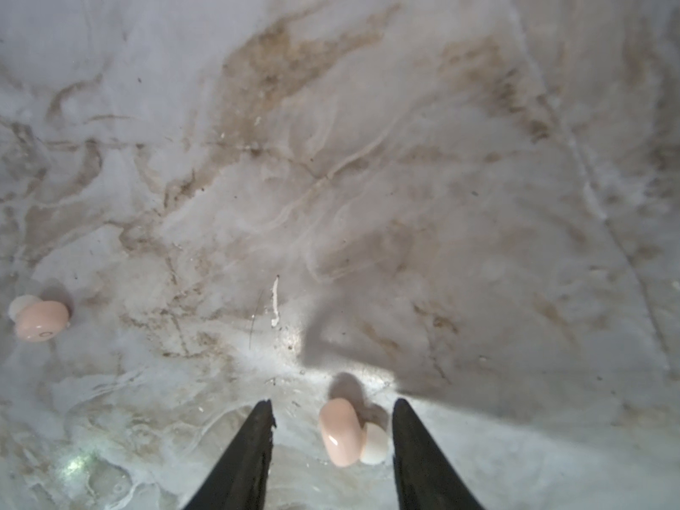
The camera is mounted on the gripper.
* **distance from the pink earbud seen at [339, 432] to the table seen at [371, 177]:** 3.4 inches.
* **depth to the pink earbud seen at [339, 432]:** 4.2 inches.
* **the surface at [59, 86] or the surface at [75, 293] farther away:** The surface at [75, 293].
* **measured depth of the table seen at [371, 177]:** 3.5 inches.
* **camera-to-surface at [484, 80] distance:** 3.1 inches.
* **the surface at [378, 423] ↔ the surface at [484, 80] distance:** 4.4 inches.
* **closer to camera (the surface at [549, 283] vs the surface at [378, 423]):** The surface at [549, 283].
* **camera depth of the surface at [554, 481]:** 3.9 inches.
